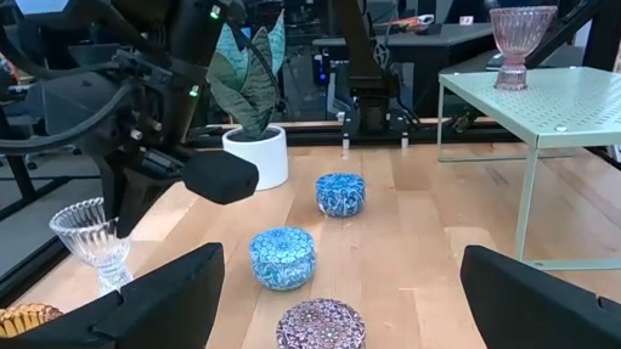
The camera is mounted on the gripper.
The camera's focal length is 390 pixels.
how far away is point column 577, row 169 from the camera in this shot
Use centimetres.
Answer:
Around 59.9 cm
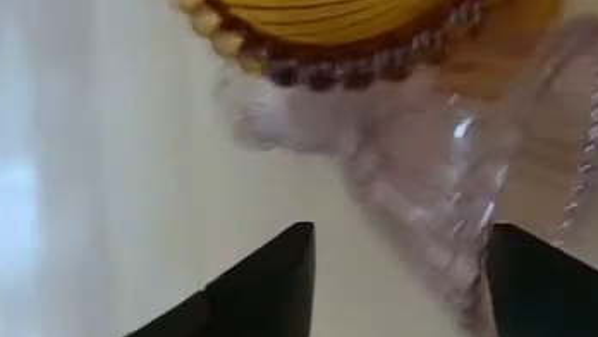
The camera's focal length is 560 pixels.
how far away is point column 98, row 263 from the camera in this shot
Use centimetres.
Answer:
Around 23.9 cm
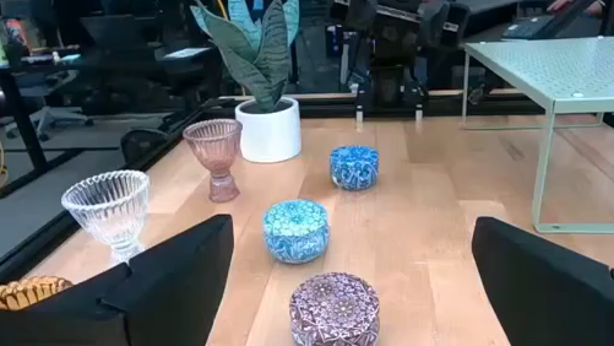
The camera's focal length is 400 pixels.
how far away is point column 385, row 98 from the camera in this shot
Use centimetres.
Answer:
Around 72.4 cm
